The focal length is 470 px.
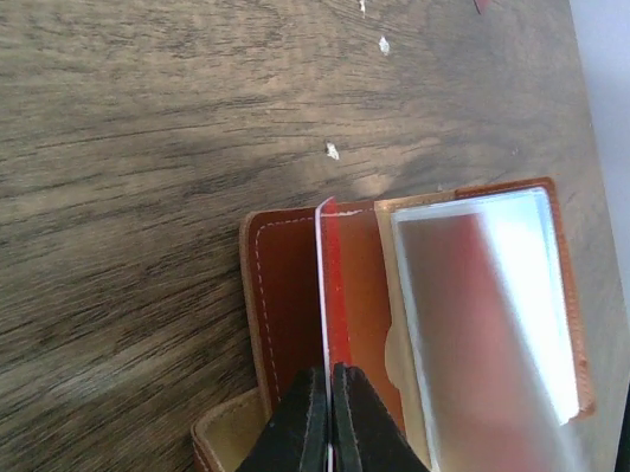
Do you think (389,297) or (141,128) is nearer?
(141,128)

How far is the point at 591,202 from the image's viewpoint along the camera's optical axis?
0.48 meters

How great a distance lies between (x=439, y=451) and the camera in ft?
0.51

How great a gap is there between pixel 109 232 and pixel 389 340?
3.67 inches

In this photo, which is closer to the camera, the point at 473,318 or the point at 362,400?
the point at 362,400

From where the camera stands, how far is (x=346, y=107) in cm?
15.6

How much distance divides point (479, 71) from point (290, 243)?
0.656ft

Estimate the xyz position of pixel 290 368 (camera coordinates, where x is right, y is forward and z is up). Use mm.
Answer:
(-6, 115, -33)

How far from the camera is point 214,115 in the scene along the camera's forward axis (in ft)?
0.37

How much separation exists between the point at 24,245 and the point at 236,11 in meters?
0.08

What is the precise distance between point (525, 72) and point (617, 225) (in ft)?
1.22

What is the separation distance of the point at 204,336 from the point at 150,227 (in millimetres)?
27

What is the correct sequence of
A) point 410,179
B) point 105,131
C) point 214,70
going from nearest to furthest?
1. point 105,131
2. point 214,70
3. point 410,179

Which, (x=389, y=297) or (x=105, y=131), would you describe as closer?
(x=105, y=131)

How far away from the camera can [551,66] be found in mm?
414

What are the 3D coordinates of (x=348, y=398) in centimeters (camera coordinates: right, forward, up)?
(0.6, 7.7, -2.7)

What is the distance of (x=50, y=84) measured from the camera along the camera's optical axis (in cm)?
8.5

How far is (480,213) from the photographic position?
0.16 meters

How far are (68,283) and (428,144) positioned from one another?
157mm

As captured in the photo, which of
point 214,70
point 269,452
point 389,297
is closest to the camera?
point 269,452

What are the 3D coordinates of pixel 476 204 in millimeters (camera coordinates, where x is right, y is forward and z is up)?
(58, 164, 11)

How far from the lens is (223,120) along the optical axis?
115 mm

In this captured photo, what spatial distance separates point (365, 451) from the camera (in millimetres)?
61
